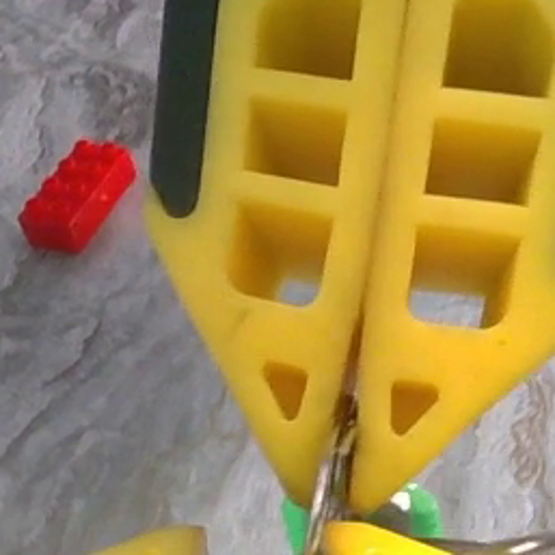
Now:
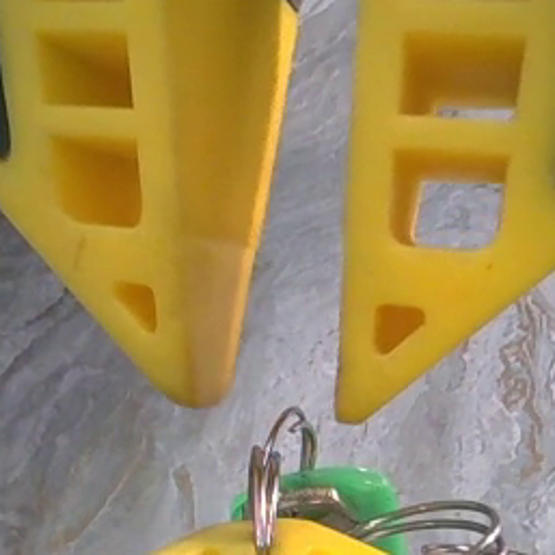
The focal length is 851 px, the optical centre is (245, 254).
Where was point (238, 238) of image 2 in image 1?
moved
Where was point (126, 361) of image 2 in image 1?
[142, 426]
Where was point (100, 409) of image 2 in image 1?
[116, 473]
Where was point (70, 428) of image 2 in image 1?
[86, 492]
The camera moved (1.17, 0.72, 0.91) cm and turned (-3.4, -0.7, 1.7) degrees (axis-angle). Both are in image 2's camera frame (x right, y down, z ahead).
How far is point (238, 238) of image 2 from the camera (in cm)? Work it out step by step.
Match in image 1: it moved, so can't triangulate
Depth by eye ≈ 11.0 cm
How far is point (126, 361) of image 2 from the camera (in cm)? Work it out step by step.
Match in image 1: (142, 426)
Lens distortion: small
With the camera's turn undone = (142, 426) rotated by (3.4, 0.7, -1.7) degrees = (158, 377)
Disparity in x = 158 − 126 = 32 px
Pixels from centre = 158 − 245 = -87 px
Depth = (focal length × move right − pixels from centre × move ahead) ÷ disparity = (851 × 1.17 − (-87) × 0.91) ÷ 32 = (995.67 − (-79.17)) ÷ 32 = 1074.84 ÷ 32 = 33.6 cm
